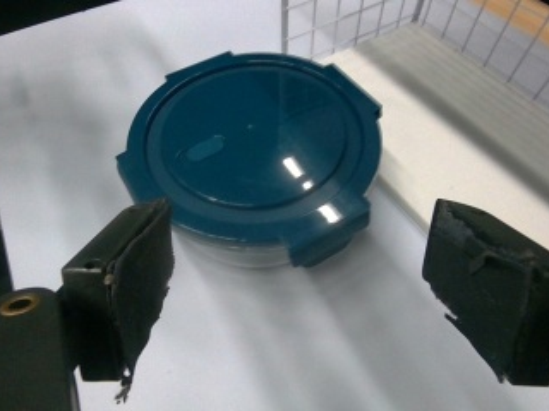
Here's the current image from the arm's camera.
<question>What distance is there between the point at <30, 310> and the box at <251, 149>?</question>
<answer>15.5 centimetres</answer>
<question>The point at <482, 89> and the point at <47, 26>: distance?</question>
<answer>44.2 centimetres</answer>
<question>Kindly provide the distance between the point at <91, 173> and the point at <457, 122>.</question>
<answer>28.8 centimetres</answer>
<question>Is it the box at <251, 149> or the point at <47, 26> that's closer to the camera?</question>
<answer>the box at <251, 149></answer>
